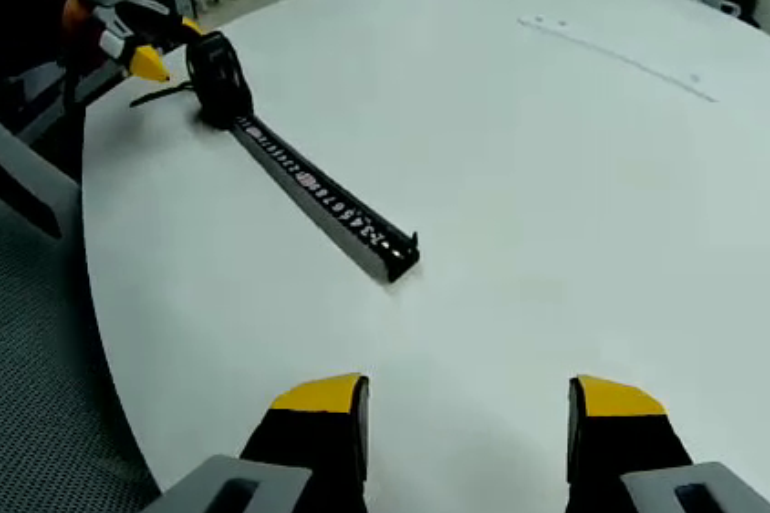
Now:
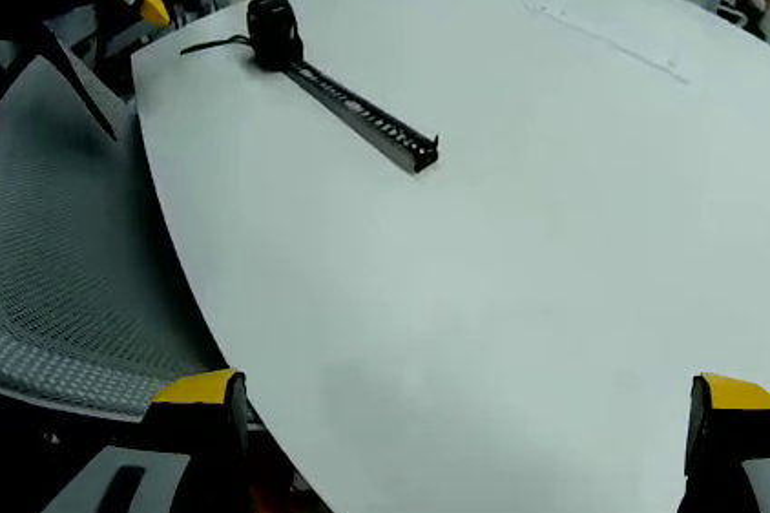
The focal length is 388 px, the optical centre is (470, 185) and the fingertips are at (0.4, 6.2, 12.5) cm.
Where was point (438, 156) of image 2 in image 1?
[417, 257]
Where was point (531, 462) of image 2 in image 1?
out of view
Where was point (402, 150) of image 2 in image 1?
[370, 252]
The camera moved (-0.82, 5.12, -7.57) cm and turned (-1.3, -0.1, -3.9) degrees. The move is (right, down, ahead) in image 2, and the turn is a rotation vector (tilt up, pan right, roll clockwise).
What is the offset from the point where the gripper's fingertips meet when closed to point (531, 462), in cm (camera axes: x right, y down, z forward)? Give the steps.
Match in image 1: out of view, so can't triangulate
Depth ≈ 16.0 cm
Right of the camera ≈ 3.1 cm
Down from the camera ≈ 14.2 cm
From the fingertips = (right, down, depth) − fingertips = (3.1, 14.2, 16.0) − (0.4, 6.2, 12.5) = (2.7, 8.0, 3.5) cm
Between the fingers? no
